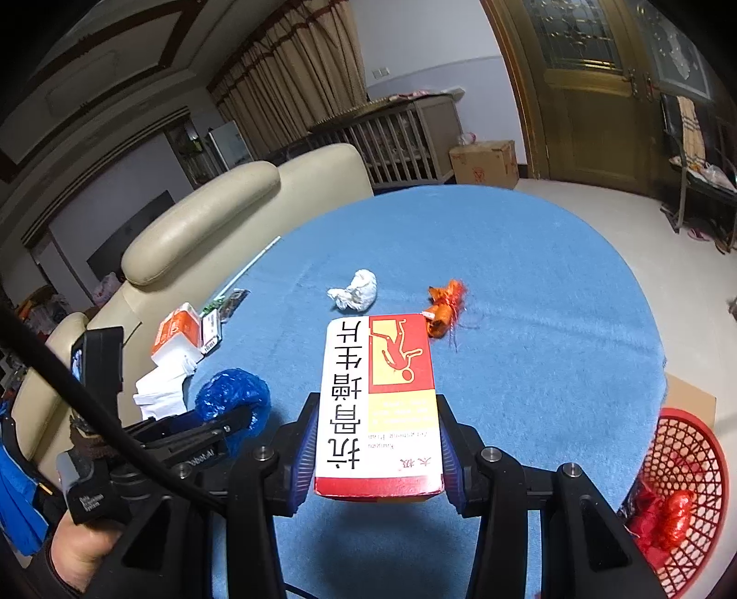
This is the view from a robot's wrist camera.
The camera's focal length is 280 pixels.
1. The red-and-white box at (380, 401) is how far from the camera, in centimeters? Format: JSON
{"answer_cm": 10.1}
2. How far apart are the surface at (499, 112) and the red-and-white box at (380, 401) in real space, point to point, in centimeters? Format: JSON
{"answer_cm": 259.4}
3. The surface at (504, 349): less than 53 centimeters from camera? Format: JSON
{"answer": true}
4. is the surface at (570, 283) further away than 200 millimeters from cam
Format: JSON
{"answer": true}
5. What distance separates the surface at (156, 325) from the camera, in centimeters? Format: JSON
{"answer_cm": 57.2}
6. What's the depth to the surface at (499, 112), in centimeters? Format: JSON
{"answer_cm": 166.9}
